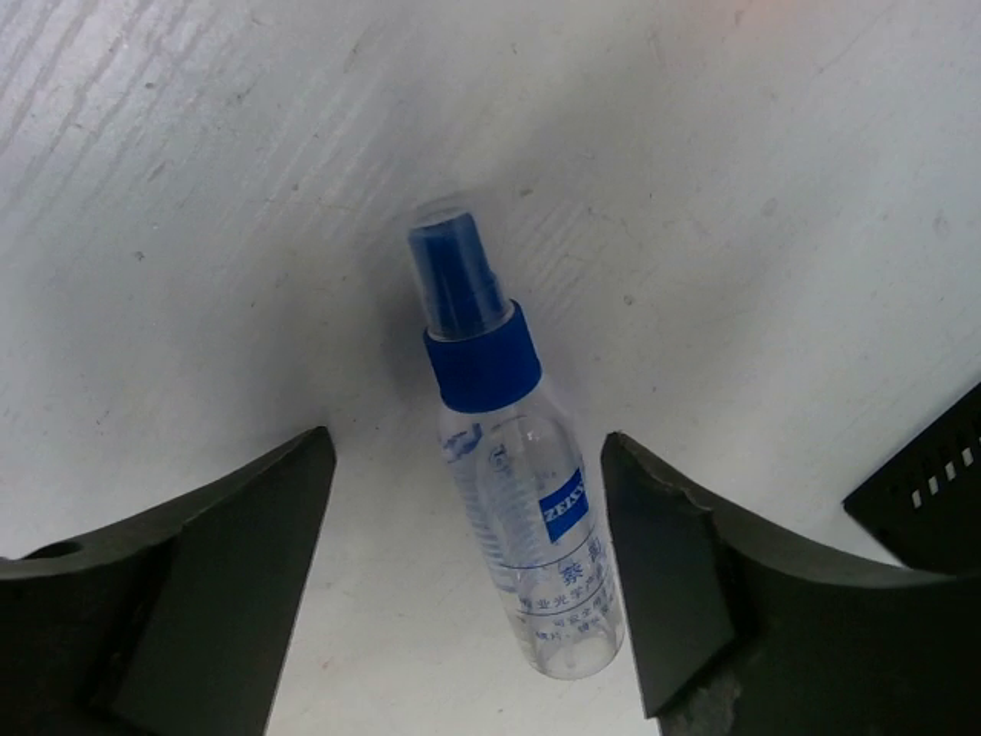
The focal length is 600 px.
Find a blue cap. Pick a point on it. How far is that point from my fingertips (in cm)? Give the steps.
Where the fingertips would meet: pixel (465, 444), depth ≈ 14.9 cm
Blue cap: pixel (485, 364), depth ≈ 12.3 cm
Ahead = object depth − fingertip depth = 12.3 − 14.9 = -2.6 cm
Right of the fingertips ≈ 0.5 cm
Down from the fingertips ≈ -1.9 cm
Distance = √(ahead² + right² + down²) = √((-2.6)² + 0.5² + (-1.9)²) = 3.3 cm
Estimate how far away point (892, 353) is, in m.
0.175
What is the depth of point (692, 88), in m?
0.129
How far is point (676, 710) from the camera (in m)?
0.093
